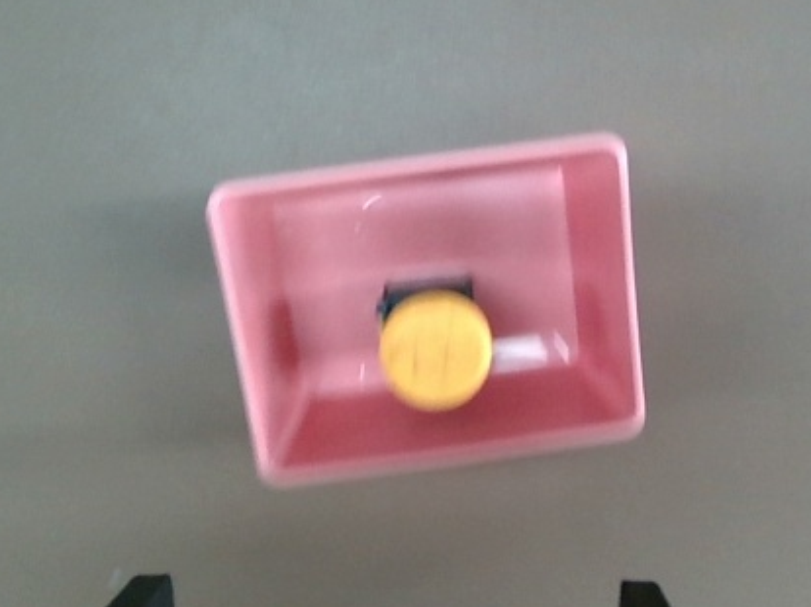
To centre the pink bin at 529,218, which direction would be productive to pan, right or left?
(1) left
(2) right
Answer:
(2) right
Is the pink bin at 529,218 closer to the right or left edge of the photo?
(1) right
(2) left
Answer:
(1) right
